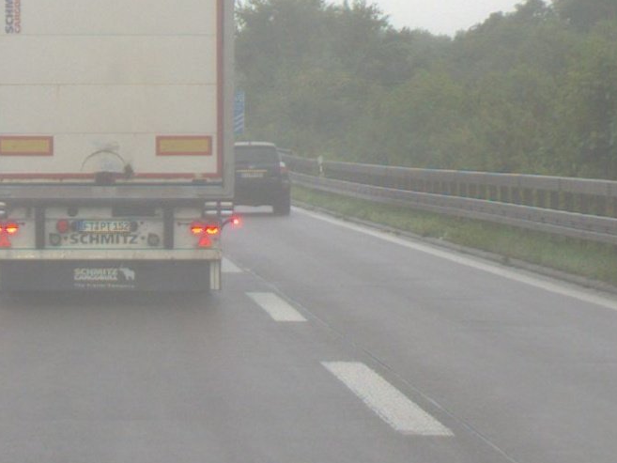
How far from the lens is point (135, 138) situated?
31.1 meters

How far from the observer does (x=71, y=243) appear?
31.0 metres

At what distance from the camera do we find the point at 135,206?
31.1 meters

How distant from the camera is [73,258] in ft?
102
